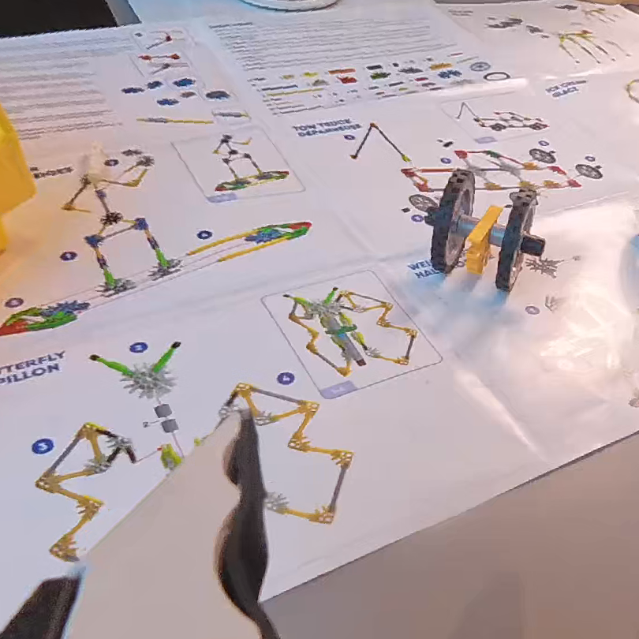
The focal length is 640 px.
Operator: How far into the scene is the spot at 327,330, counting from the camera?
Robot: 290 mm
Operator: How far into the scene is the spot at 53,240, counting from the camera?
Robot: 347 mm
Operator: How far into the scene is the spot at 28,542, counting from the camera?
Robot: 218 mm
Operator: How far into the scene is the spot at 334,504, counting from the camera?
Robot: 219 mm
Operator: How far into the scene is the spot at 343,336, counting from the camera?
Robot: 286 mm
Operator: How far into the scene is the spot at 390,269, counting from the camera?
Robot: 323 mm
